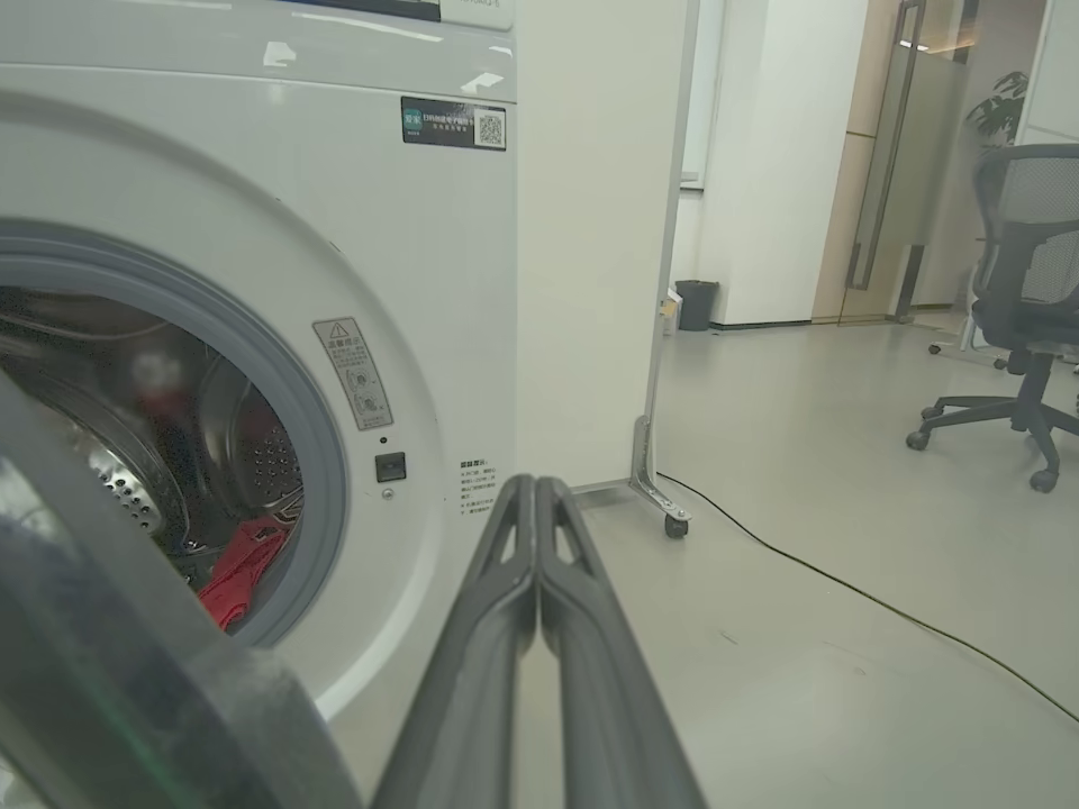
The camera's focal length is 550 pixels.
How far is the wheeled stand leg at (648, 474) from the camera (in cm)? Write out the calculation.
Real span ~ 22.2 cm
Edges: (634, 440), (676, 538)
Span in pixels = sqrt((676 - 634)**2 + (538 - 440)**2) = 107 px
Distance = focal length * real span / span in pixels = 550 * 22.2 / 107 = 114.1 cm
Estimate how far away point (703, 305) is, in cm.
293.5
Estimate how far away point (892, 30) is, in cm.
267.0
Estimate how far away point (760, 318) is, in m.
2.991
